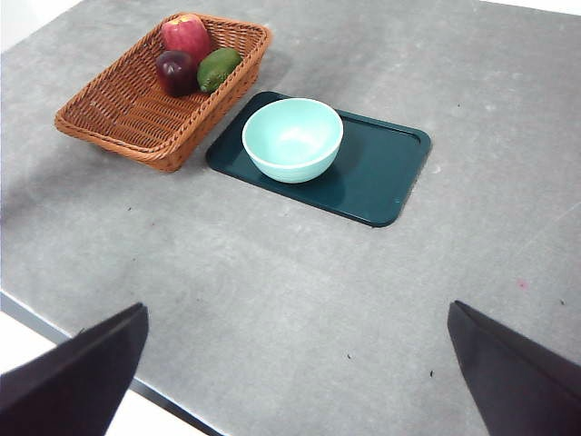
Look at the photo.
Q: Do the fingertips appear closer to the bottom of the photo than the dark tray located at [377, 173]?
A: yes
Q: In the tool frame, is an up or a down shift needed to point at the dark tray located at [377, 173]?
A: down
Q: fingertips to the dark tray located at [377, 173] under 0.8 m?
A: yes
